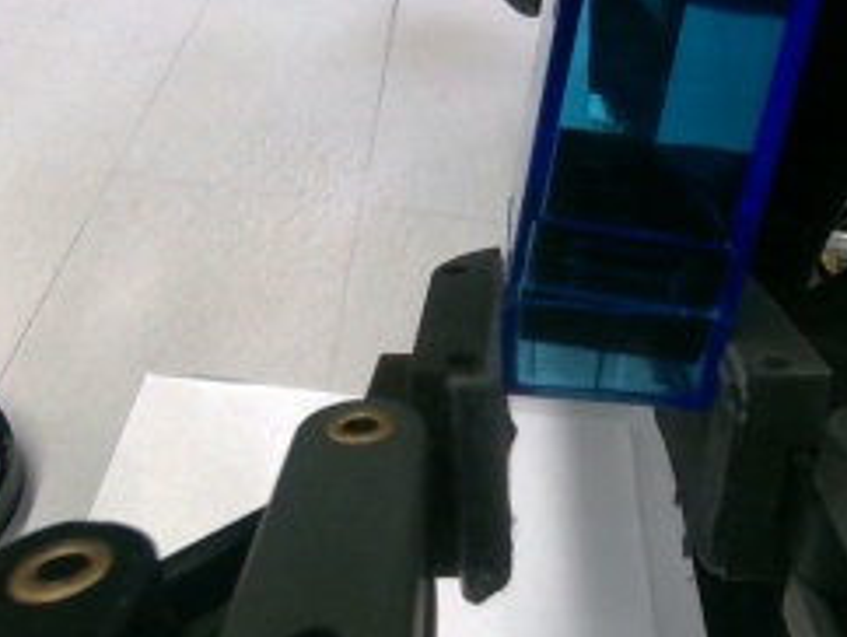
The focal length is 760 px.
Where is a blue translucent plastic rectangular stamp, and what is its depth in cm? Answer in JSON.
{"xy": [673, 43], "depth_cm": 8.4}
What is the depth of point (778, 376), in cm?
8.4
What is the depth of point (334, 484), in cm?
7.0
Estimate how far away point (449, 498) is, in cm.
8.7
